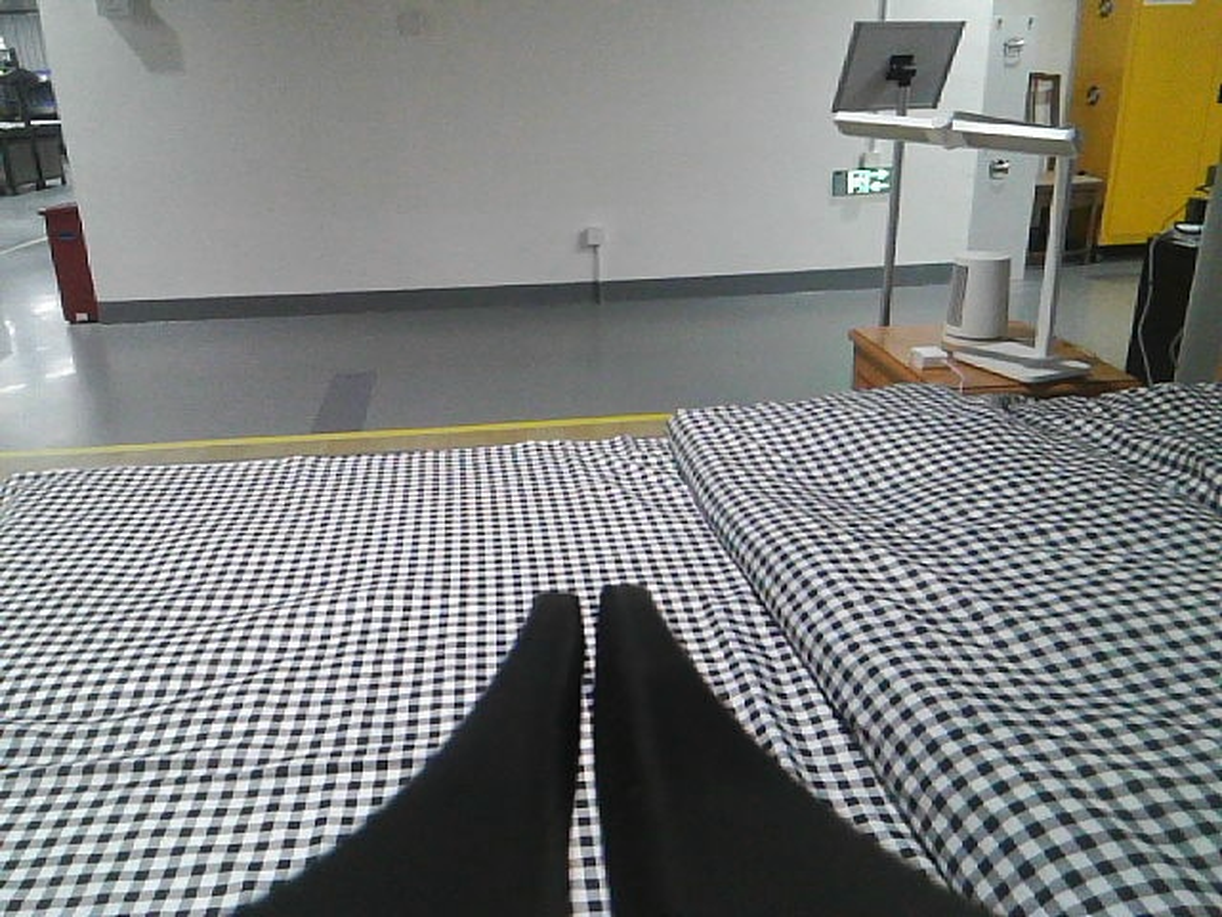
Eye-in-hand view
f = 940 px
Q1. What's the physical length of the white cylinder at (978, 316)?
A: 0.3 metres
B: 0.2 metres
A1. B

